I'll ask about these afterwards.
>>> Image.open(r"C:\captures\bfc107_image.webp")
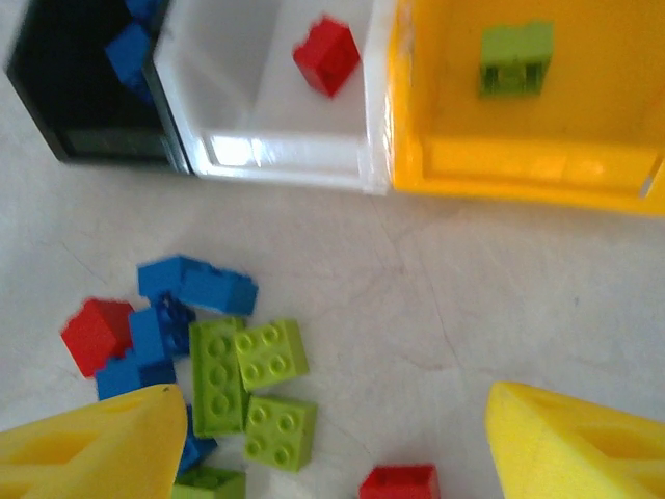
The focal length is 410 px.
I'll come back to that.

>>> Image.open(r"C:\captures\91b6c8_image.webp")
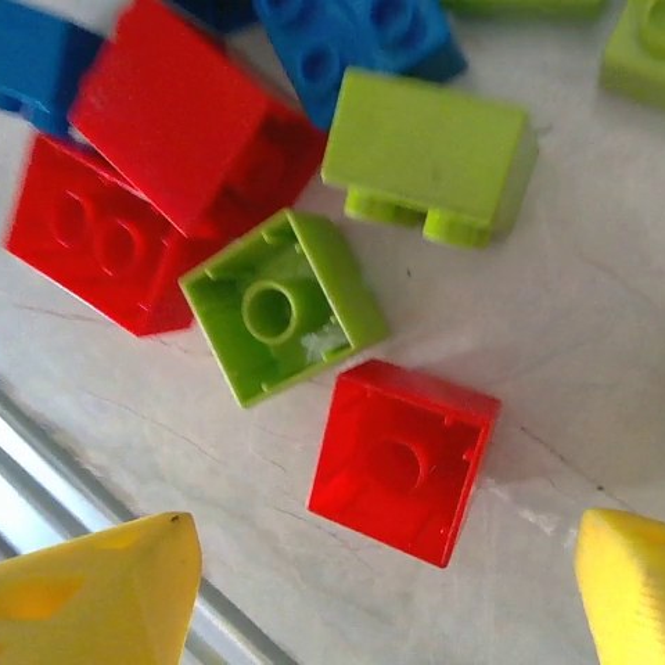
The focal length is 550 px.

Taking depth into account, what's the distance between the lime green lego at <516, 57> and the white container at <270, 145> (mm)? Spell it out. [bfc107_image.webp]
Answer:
one hundred twenty-nine millimetres
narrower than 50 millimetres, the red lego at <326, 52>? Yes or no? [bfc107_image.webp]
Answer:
yes
